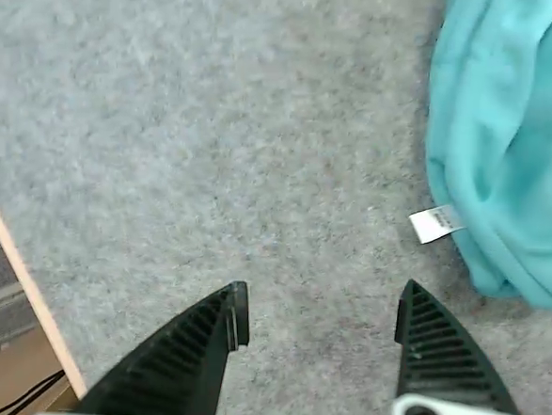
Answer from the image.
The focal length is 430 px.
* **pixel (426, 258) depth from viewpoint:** 7.6 inches.
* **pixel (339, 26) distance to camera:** 7.1 inches.
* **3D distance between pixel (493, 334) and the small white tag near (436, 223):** 2.4 inches.
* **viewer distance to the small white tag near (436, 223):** 7.2 inches.
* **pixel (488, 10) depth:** 6.2 inches.
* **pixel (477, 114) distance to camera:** 6.3 inches.
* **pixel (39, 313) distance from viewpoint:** 8.0 inches.
